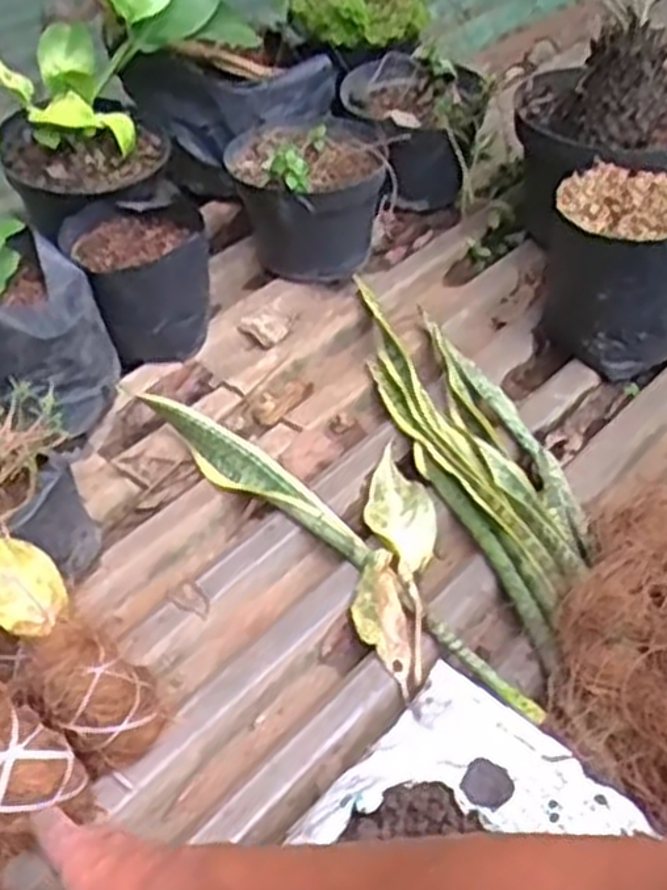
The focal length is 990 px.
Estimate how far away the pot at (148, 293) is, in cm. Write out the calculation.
Opposite edges: (104, 200), (188, 359)
Physical size ~ 18.8 cm
Size in pixels = sqrt((188 - 104)**2 + (359 - 200)**2) = 180 px
Depth = focal length * physical size / size in pixels = 990 * 18.8 / 180 = 103.4 cm
